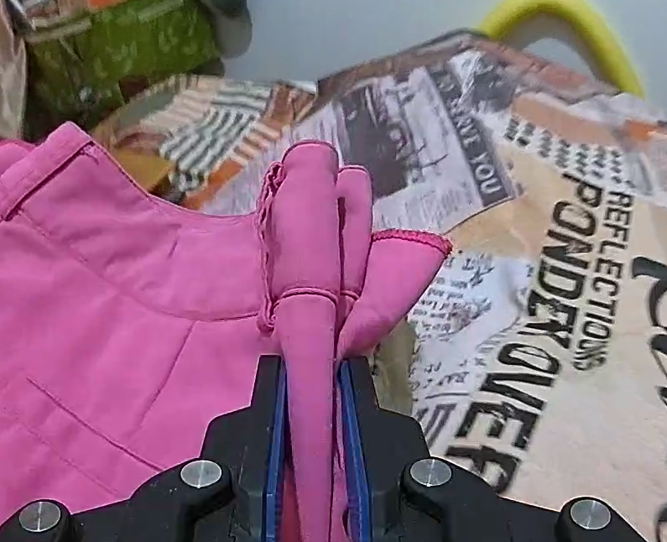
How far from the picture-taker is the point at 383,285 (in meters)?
0.121

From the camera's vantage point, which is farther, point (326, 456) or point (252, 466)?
point (326, 456)

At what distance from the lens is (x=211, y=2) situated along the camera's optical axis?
135.8 cm

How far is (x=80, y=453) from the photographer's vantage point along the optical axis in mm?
141

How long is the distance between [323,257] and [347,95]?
48.8 cm

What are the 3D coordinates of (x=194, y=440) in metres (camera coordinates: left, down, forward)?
(0.039, 0.048, 0.137)

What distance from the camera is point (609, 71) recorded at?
1070 millimetres

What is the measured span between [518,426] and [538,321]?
0.392 ft

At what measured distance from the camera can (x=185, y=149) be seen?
0.773 meters

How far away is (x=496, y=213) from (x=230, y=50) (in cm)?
143.0

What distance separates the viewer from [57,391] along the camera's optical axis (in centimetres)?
15.5

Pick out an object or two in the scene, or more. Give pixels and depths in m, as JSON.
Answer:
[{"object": "newspaper-print cover", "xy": [657, 278], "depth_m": 0.358}]

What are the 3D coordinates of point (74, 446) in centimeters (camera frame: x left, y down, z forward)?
(8.1, 5.7, 14.2)

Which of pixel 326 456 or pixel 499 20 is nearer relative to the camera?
pixel 326 456

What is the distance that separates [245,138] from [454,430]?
65.7cm

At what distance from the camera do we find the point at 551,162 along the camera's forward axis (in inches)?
17.26

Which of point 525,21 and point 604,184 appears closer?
point 604,184

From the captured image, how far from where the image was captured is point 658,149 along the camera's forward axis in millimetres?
430
